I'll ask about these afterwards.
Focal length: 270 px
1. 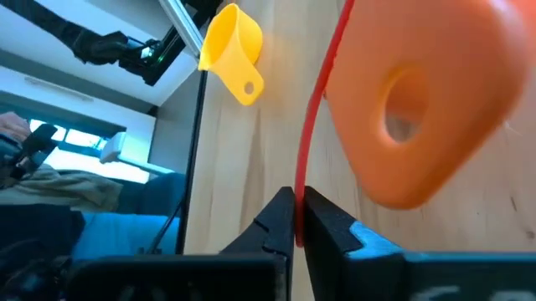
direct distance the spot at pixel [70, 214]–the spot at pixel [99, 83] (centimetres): 314
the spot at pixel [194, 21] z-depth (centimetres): 43
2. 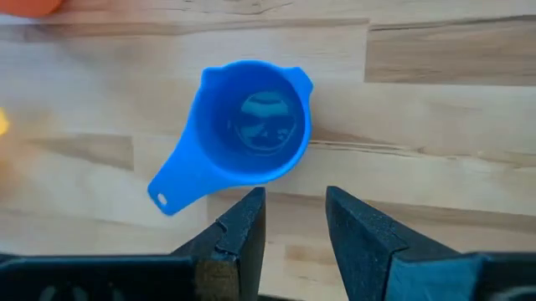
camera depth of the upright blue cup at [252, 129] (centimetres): 21
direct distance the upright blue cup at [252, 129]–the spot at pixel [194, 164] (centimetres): 6
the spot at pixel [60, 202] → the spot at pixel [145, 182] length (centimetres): 10
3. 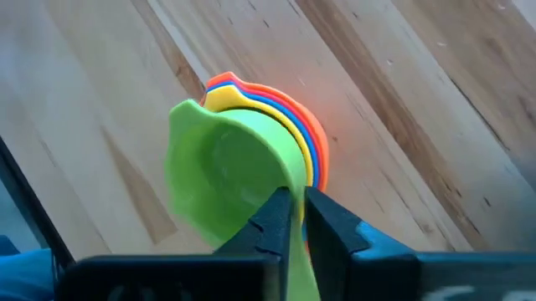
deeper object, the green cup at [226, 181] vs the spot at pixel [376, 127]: spot at pixel [376, 127]
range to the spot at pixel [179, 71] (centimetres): 21
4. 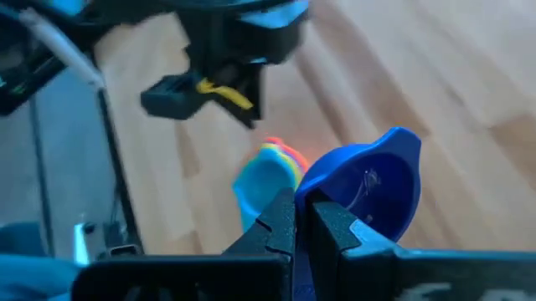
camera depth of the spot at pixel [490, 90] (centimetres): 27
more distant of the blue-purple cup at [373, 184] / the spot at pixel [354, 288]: blue-purple cup at [373, 184]
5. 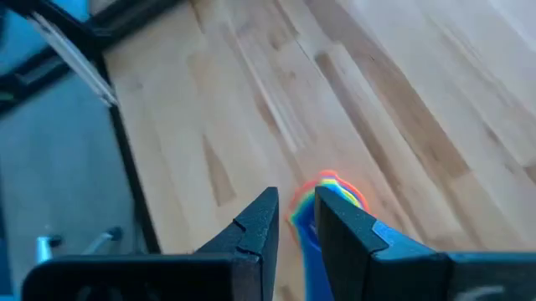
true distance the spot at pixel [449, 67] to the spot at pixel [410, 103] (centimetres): 7
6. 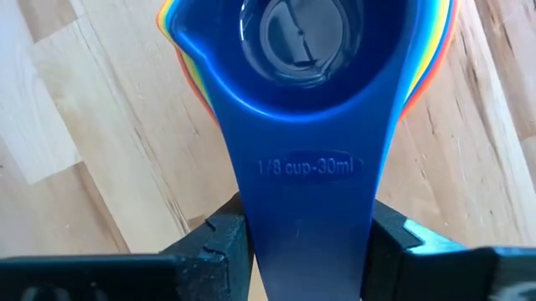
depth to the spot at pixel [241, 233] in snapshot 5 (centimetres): 7
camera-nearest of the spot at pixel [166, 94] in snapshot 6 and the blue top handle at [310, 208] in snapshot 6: blue top handle at [310, 208] in snapshot 6
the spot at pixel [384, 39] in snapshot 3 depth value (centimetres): 17
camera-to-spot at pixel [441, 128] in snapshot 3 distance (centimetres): 16
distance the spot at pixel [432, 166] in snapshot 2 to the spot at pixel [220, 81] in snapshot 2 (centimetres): 16
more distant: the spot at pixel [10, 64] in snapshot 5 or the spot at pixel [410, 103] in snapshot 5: spot at pixel [10, 64] in snapshot 5
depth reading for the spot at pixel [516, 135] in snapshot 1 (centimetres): 11
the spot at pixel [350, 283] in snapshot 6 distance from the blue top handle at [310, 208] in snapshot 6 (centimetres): 3
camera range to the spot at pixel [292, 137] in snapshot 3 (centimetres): 13
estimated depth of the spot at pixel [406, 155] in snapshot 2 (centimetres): 20
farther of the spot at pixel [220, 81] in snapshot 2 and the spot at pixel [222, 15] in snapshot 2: spot at pixel [222, 15] in snapshot 2
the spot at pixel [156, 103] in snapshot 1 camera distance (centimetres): 348
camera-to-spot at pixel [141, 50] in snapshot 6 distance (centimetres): 14
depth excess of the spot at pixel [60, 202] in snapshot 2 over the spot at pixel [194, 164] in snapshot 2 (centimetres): 8
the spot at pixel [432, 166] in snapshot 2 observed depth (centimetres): 20
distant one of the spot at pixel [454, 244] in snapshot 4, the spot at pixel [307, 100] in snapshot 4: spot at pixel [307, 100] in snapshot 4
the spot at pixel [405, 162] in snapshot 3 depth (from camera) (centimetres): 17
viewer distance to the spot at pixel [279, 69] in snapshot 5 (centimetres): 40
